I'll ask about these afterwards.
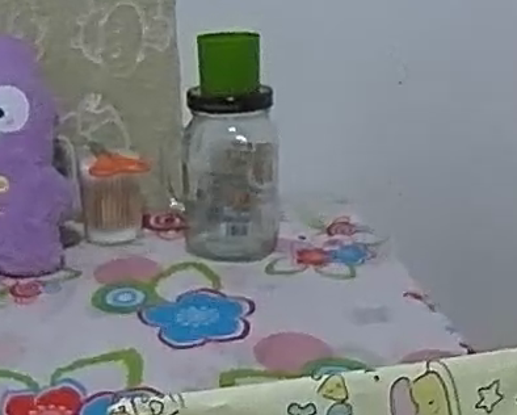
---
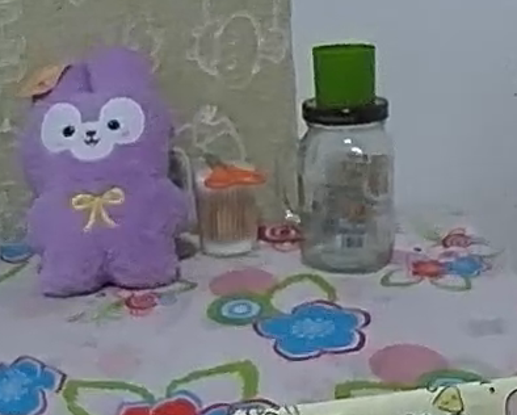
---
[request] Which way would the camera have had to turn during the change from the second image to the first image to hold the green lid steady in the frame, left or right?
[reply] left
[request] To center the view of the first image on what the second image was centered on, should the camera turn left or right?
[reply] left
